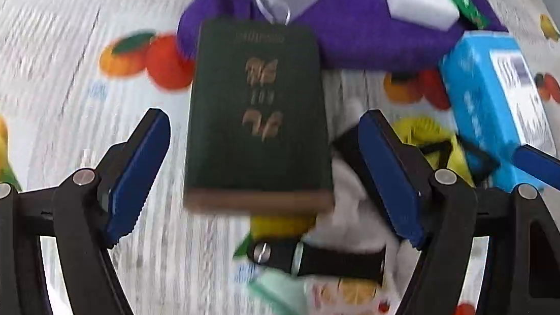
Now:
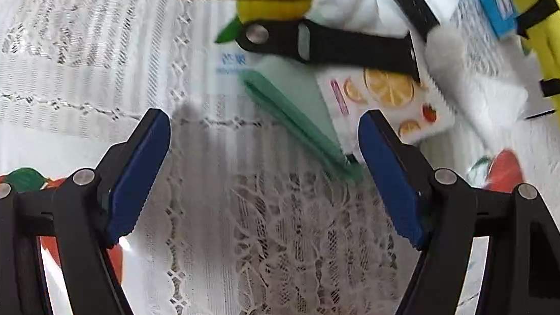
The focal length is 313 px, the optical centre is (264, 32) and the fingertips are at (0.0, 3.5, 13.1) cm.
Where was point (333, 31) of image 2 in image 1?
[322, 251]
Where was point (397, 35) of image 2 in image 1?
[374, 250]
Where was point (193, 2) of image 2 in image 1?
[215, 222]
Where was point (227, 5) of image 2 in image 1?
[242, 224]
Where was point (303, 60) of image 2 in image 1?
[294, 275]
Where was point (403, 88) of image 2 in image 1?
[367, 290]
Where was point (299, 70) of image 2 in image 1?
[291, 281]
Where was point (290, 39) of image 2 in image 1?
[287, 258]
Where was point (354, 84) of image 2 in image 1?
[329, 290]
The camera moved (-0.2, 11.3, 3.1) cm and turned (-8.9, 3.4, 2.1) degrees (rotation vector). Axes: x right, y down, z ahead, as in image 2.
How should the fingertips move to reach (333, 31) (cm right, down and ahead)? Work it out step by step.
Same point in image 1: (322, 251)
Lens distortion: too large to triangulate
Depth by eye ≈ 15.5 cm
Right of the camera = (x - centre x) · depth / focal length = (333 - 264) · 15.5 / 313 = 3.4 cm
Down from the camera = (y - centre y) · depth / focal length = (31 - 32) · 15.5 / 313 = 0.0 cm
Offset = (right, down, depth) - fingertips = (3.4, 0.0, 15.5) - (0.0, 3.5, 13.1) = (3.4, -3.5, 2.4) cm
Is that point where the fingertips would close? no
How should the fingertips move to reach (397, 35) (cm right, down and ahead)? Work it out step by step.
Same point in image 1: (374, 250)
Lens distortion: too large to triangulate
Depth by eye ≈ 15.8 cm
Right of the camera ≈ 7.2 cm
Down from the camera ≈ 0.2 cm
Offset = (right, down, depth) - fingertips = (7.2, 0.2, 15.8) - (0.0, 3.5, 13.1) = (7.2, -3.3, 2.7) cm
Is that point where the fingertips would close? no
